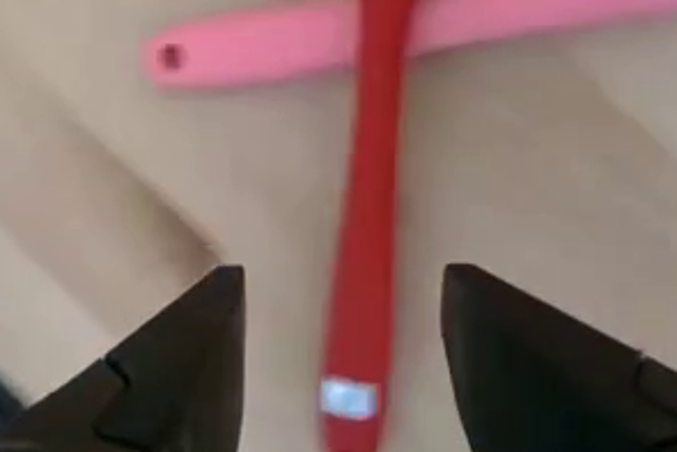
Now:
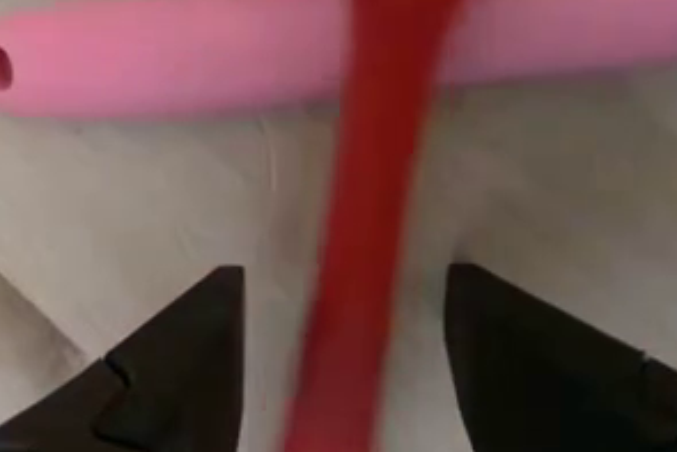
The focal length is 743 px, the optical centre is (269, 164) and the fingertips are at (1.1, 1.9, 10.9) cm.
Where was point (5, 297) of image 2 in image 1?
[163, 220]
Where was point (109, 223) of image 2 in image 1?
[240, 155]
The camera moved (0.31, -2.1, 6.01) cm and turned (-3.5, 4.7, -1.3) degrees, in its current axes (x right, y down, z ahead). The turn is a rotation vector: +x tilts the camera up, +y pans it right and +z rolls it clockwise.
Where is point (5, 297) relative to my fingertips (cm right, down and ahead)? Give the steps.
Match in image 1: (163, 220)
Lens distortion: small
Without the rotation = (163, 220) rotated by (3.5, -4.7, 1.3) degrees = (100, 172)
Parallax in y = 172 - 297 = -125 px
Pixels from centre = 172 - 164 = 8 px
Depth = (focal length * move down - pixels from centre * move ahead) / parallax = (743 * (-2.1) - 8 * 6.01) / (-125) = (-1560.3 - 48.08) / (-125) = -1608.38 / (-125) = 12.9 cm
Right of the camera = (x - centre x) * depth / focal length = (5 - 269) * 12.9 / 743 = -4.6 cm
Down from the camera = (y - centre y) * depth / focal length = (297 - 164) * 12.9 / 743 = 2.3 cm
From the fingertips = (right, down, depth) - fingertips = (-4.6, 2.3, 12.9) - (1.1, 1.9, 10.9) = (-5.7, 0.4, 2.0) cm
Between the fingers? no
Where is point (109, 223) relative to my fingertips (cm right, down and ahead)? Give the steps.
Match in image 1: (240, 155)
Lens distortion: small
Without the rotation = (240, 155) rotated by (3.5, -4.7, 1.3) degrees = (179, 108)
Parallax in y = 108 - 223 = -115 px
Pixels from centre = 108 - 164 = -56 px
Depth = (focal length * move down - pixels from centre * move ahead) / parallax = (743 * (-2.1) - (-56) * 6.01) / (-115) = (-1560.3 - (-336.56)) / (-115) = -1223.74 / (-115) = 10.6 cm
Right of the camera = (x - centre x) * depth / focal length = (109 - 269) * 10.6 / 743 = -2.3 cm
Down from the camera = (y - centre y) * depth / focal length = (223 - 164) * 10.6 / 743 = 0.8 cm
From the fingertips = (right, down, depth) - fingertips = (-2.3, 0.8, 10.6) - (1.1, 1.9, 10.9) = (-3.4, -1.1, -0.3) cm
Between the fingers? maybe
